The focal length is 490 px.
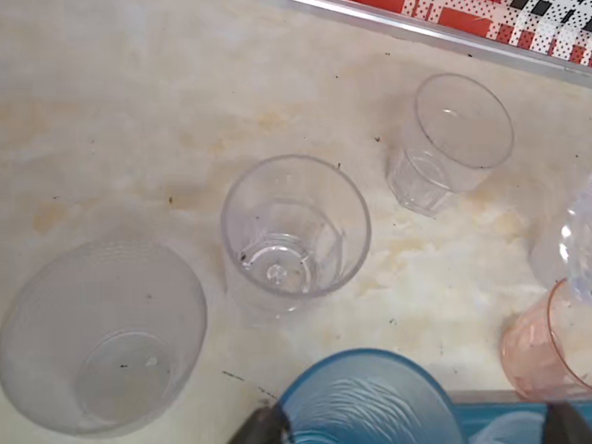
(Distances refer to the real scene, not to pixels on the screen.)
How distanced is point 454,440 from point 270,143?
272 mm

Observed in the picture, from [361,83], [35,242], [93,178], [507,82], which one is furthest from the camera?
[507,82]

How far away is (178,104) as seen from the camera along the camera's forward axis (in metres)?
0.414

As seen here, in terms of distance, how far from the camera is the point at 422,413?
0.214 m

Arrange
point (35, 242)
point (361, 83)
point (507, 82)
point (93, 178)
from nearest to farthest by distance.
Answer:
1. point (35, 242)
2. point (93, 178)
3. point (361, 83)
4. point (507, 82)

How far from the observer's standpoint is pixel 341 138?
42.9 cm

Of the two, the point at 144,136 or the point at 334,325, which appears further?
the point at 144,136

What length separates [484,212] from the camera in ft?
1.385

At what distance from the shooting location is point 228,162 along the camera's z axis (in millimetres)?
399

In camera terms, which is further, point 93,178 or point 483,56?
point 483,56

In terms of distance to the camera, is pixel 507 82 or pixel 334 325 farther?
pixel 507 82

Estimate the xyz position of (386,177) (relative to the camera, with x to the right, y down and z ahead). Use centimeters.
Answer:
(8.1, -3.7, 42.2)

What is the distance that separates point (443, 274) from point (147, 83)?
0.278 m

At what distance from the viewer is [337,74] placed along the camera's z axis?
18.04 inches

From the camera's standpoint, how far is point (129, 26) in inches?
17.18

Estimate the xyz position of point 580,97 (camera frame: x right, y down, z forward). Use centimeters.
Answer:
(33.9, -13.8, 51.5)

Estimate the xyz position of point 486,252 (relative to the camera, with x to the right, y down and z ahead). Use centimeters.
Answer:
(16.7, 2.6, 40.6)

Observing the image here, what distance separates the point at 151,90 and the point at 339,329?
9.02 inches

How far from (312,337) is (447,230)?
14.5 cm

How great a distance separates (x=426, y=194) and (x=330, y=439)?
0.569 feet

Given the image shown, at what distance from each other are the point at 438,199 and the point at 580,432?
0.307 metres

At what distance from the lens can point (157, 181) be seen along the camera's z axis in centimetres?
38.4

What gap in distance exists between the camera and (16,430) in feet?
1.021
